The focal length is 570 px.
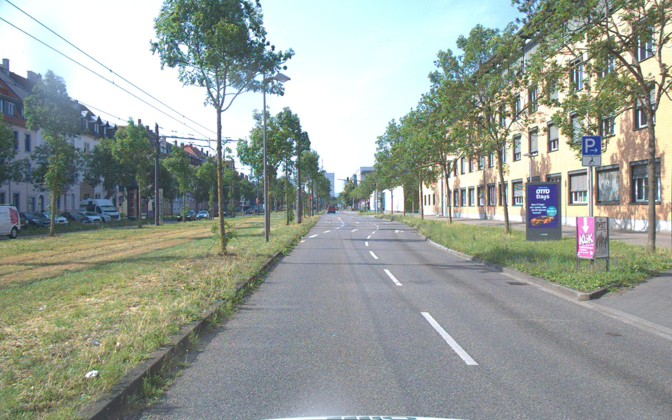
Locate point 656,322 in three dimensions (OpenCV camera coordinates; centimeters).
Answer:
(444, 156, 796)

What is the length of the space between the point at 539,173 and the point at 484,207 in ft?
47.7

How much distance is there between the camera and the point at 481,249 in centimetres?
1859

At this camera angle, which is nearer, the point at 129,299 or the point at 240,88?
the point at 129,299

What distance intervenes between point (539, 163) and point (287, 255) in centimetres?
2863

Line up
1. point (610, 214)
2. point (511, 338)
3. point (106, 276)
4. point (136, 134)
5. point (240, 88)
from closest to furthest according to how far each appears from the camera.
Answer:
point (511, 338), point (106, 276), point (240, 88), point (610, 214), point (136, 134)

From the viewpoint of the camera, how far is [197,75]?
15136mm

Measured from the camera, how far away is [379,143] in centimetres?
5575

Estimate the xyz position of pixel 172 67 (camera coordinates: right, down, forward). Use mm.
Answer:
(-4724, -3729, 15829)

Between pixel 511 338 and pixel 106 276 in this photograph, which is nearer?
pixel 511 338

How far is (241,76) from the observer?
17.3 metres

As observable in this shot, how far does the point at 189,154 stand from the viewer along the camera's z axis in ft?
181

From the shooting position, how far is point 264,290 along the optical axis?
421 inches

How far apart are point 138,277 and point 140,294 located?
228 centimetres

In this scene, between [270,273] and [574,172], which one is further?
[574,172]

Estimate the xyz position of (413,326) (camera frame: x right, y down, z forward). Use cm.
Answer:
(96, 153, 753)

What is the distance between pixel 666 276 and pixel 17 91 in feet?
239

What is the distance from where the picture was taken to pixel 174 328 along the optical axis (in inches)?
248

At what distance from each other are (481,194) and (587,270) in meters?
48.3

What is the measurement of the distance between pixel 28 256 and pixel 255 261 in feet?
31.8

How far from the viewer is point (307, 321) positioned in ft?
26.0

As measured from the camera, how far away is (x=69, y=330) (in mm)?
6554

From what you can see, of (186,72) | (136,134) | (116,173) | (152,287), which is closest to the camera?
(152,287)
